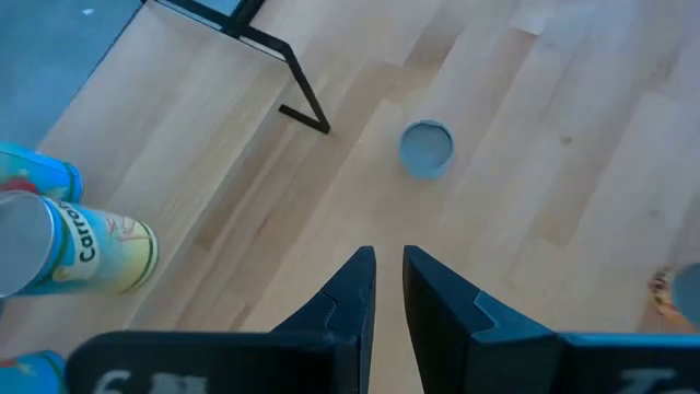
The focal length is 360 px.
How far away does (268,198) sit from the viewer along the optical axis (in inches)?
18.41

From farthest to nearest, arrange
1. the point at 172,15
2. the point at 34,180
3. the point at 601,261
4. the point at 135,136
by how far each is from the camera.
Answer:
the point at 601,261 → the point at 172,15 → the point at 135,136 → the point at 34,180

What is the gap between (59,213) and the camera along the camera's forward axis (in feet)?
0.752

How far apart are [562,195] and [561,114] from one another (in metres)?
0.105

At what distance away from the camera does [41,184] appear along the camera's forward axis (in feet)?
0.982

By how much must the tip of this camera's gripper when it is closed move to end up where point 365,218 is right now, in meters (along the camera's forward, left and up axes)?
(0.334, -0.006, -0.003)

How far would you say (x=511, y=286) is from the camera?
40.3cm

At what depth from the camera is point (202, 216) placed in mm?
318

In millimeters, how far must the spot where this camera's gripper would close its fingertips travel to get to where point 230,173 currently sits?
250

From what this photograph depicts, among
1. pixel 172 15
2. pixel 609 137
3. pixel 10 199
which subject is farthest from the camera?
pixel 609 137

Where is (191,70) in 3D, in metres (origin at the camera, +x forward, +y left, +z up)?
(0.349, 0.160, 0.129)

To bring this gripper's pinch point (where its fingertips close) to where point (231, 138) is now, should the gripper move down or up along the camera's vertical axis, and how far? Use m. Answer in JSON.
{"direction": "up", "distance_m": 0.077}

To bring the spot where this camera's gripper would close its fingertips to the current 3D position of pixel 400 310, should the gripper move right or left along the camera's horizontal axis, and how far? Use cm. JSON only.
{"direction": "right", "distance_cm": 4.6}

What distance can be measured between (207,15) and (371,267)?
33.8 cm

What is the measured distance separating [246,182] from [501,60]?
1.235 feet

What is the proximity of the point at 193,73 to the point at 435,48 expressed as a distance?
0.315 meters

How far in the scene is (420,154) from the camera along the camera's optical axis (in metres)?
0.427

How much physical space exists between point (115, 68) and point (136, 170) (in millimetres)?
120

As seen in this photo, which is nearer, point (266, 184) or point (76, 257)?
point (76, 257)

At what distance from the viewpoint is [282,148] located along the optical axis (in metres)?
0.481

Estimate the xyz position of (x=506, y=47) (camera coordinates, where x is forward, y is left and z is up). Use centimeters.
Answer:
(47.0, -20.6, 20.5)

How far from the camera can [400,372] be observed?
0.398 metres

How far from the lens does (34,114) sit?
1626mm

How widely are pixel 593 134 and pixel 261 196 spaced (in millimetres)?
423

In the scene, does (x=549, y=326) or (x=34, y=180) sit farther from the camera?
(x=549, y=326)

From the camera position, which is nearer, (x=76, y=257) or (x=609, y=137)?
(x=76, y=257)

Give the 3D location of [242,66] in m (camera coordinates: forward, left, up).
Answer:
(0.342, 0.107, 0.130)
